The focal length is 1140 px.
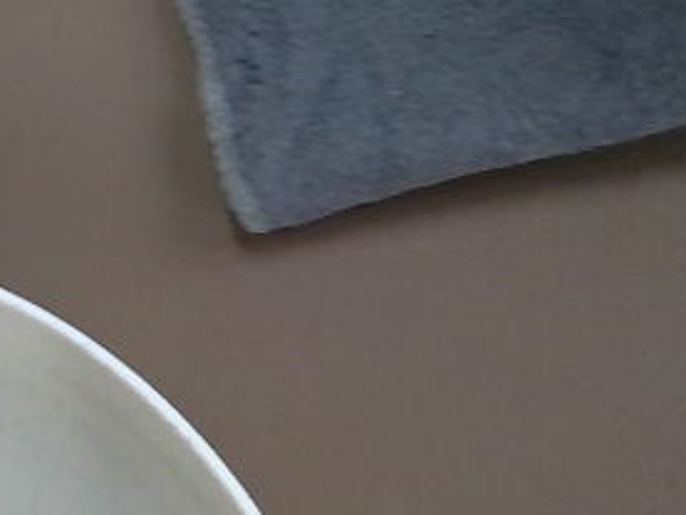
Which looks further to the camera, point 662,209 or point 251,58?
point 251,58

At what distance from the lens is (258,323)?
0.270 meters

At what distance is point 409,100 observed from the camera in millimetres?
271

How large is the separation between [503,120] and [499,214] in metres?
0.021

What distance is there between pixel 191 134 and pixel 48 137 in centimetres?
3.9

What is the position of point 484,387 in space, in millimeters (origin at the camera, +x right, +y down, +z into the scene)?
(31, 29, 256)

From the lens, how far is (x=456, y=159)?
0.265m

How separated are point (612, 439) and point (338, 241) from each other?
77 millimetres

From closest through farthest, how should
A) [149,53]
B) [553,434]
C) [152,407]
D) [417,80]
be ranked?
[152,407], [553,434], [417,80], [149,53]

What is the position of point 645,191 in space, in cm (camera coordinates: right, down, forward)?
(6.7, -1.4, 26.0)

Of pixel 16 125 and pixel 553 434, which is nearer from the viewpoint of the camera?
pixel 553 434

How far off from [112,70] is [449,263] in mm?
102

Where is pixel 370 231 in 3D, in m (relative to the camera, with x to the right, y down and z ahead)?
(0.006, -0.006, 0.270)

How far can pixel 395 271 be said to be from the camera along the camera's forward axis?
26.7 cm

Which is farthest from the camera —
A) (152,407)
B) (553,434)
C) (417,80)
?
(417,80)

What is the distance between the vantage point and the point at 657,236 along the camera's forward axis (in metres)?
0.257

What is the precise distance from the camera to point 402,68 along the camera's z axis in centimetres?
27.3

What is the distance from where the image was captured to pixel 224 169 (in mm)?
277

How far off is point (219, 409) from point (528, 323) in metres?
0.074

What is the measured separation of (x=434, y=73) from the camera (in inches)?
10.69

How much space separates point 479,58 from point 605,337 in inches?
2.80

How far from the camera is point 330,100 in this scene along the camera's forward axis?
275 mm
